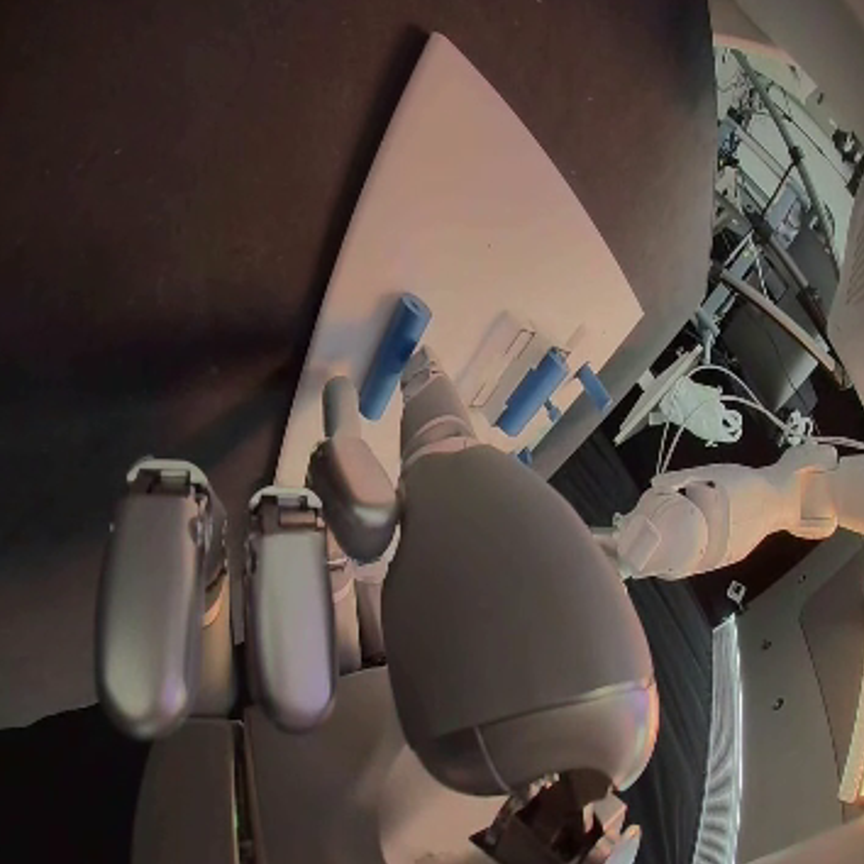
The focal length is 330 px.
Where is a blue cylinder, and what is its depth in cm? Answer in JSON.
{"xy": [540, 381], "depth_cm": 20.5}
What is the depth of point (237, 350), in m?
0.107
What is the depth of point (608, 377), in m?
0.431
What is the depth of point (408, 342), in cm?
12.6
